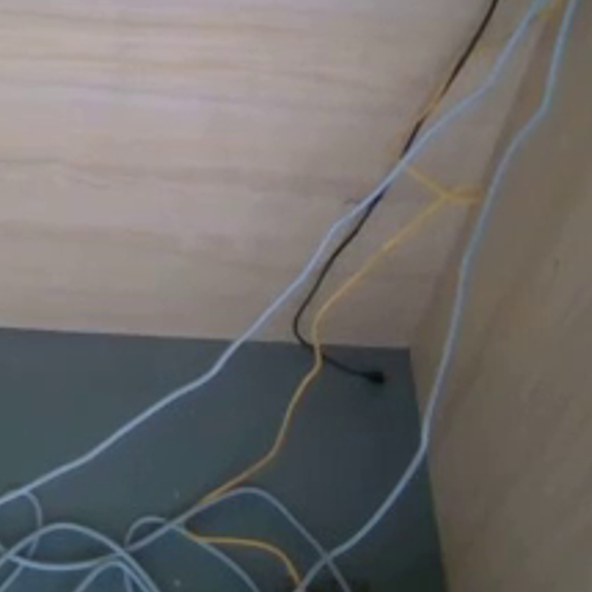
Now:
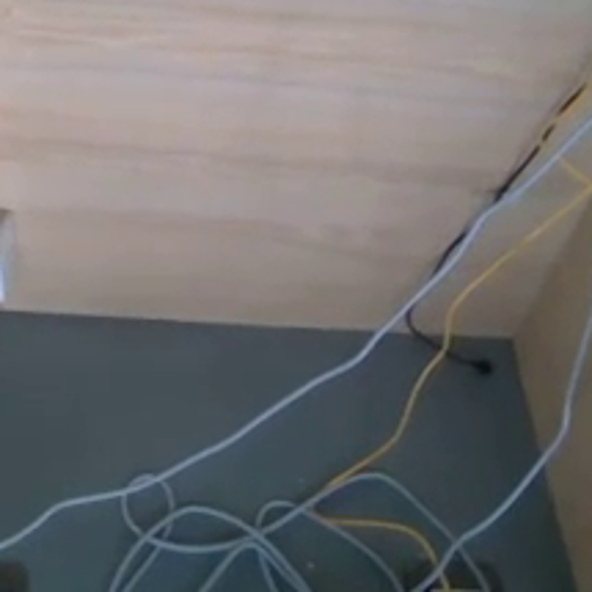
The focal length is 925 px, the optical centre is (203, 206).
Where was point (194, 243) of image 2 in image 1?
[69, 253]
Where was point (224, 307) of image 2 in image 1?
[110, 317]
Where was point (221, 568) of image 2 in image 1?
[82, 587]
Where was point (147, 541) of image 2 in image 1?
[9, 558]
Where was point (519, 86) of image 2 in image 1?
[375, 93]
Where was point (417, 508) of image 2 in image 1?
[292, 524]
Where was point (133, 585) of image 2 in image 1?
out of view
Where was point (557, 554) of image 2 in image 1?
[433, 573]
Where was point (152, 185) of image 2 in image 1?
[17, 194]
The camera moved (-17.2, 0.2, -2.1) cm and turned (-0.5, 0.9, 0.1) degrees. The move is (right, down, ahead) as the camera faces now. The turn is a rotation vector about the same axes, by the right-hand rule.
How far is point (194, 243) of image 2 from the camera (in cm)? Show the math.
Same point in image 1: (69, 253)
Lens distortion: small
Corrected for the turn = (69, 253) rotated by (0.5, -0.9, -0.1) degrees = (54, 245)
Parallax in x = 54 − 194 = -140 px
Pixels from centre = 54 − 203 = -149 px
Depth = (focal length × move right − pixels from centre × move ahead) ÷ parallax = (925 × (-17.2) − (-149) × (-2.1)) ÷ (-140) = (-15910 − 312.9) ÷ (-140) = -16222.9 ÷ (-140) = 115.9 cm
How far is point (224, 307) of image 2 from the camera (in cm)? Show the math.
Same point in image 1: (110, 317)
Lens distortion: small
Corrected for the turn = (110, 317) rotated by (0.5, -0.9, -0.1) degrees = (96, 309)
Parallax in x = 96 − 224 = -128 px
Pixels from centre = 96 − 203 = -107 px
Depth = (focal length × move right − pixels from centre × move ahead) ÷ parallax = (925 × (-17.2) − (-107) × (-2.1)) ÷ (-128) = (-15910 − 224.7) ÷ (-128) = -16134.7 ÷ (-128) = 126.1 cm
